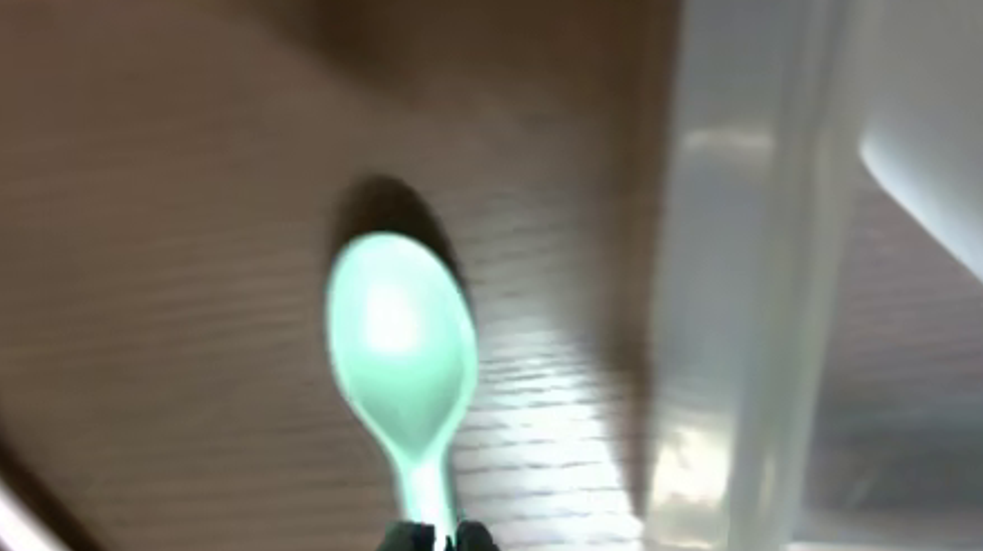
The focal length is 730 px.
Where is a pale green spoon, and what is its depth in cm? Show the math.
Position in the image: (399, 314)
Edges: (339, 384), (475, 384)
Apparent span = 475 - 339 = 136 px
Actual span: about 3.2 cm
Depth = focal length * actual span / apparent span = 730 * 3.2 / 136 = 17.2 cm
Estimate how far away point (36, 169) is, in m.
0.166
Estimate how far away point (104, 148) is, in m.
0.163
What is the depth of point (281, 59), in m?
0.153
